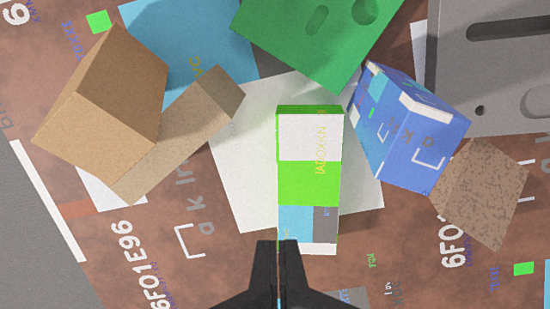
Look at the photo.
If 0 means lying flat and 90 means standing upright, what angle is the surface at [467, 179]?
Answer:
35°
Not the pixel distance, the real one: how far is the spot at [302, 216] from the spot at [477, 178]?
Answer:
14.2 cm
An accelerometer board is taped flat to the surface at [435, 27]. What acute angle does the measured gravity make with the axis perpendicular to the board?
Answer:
88°
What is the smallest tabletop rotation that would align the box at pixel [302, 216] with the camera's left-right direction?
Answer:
89°
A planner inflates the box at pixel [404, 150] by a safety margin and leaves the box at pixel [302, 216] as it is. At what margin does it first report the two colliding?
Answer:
0.4 cm
